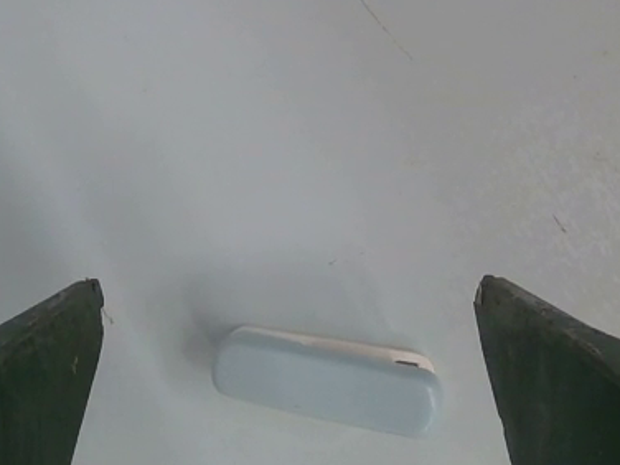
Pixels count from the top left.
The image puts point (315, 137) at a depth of 12.9 in.
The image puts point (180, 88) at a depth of 12.9 in.
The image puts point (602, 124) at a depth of 12.8 in.
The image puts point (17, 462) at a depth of 4.1 in.
